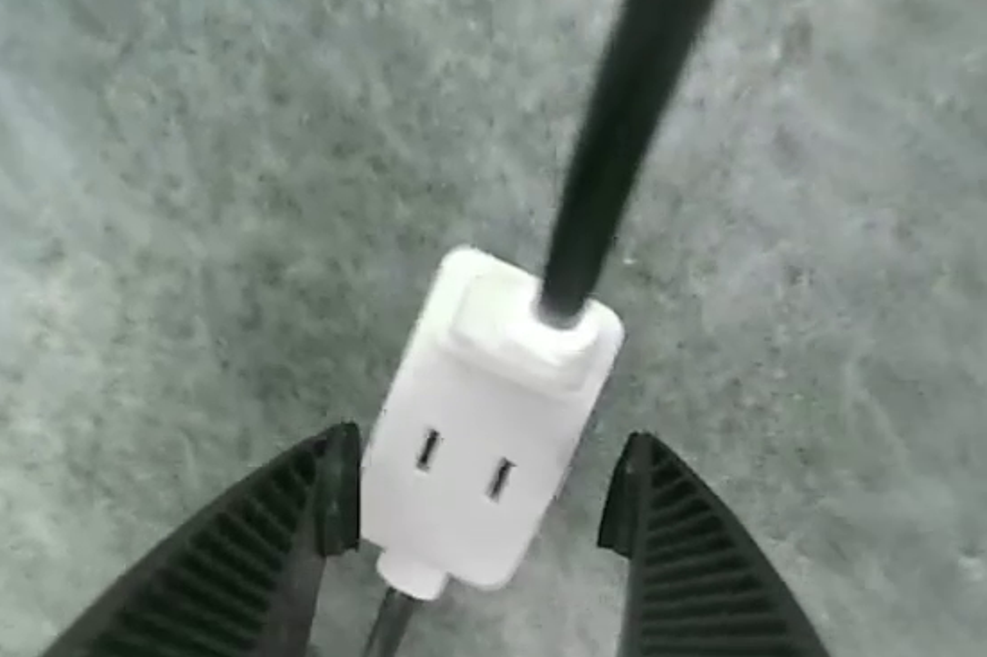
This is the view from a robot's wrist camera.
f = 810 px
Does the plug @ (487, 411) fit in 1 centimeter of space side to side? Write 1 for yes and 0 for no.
0

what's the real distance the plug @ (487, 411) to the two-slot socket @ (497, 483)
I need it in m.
The estimated distance from the two-slot socket @ (497, 483) to the plug @ (487, 411) is 0.011 meters.

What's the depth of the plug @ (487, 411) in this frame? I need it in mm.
From the lens, the plug @ (487, 411) is about 120 millimeters away.

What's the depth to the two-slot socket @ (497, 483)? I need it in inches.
In camera coordinates, the two-slot socket @ (497, 483) has a depth of 4.8 inches.

